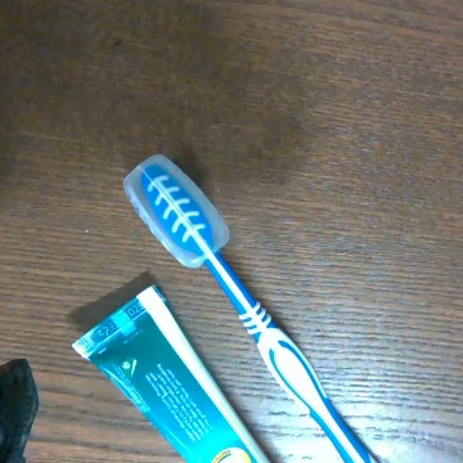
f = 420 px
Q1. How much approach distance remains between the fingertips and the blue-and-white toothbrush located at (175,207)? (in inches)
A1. Something like 1.9 inches.

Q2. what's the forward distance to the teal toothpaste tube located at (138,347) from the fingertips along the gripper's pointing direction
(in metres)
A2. Roughly 0.043 metres.

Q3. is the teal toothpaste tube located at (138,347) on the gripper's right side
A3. No.

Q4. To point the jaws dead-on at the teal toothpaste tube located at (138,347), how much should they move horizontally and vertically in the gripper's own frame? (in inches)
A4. The gripper should go 1.3 inches to the left and 1.0 inches down.

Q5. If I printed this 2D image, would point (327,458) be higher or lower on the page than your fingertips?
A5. In the 2D image, point (327,458) appears lower than the fingertips.

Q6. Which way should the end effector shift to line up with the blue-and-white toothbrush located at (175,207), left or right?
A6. Pretty sure it's left.

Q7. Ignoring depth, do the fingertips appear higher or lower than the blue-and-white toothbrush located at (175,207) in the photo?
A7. The fingertips are lower in the photo.

